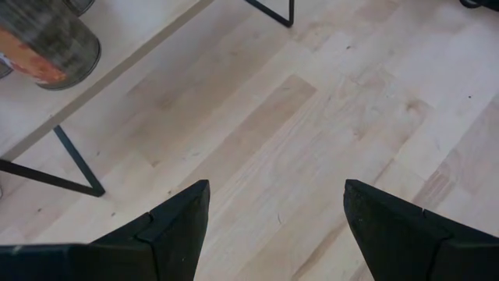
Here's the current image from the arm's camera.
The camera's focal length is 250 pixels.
Q1. How far away from the fingertips is the orange tag (inches)?
A1. 9.5 in

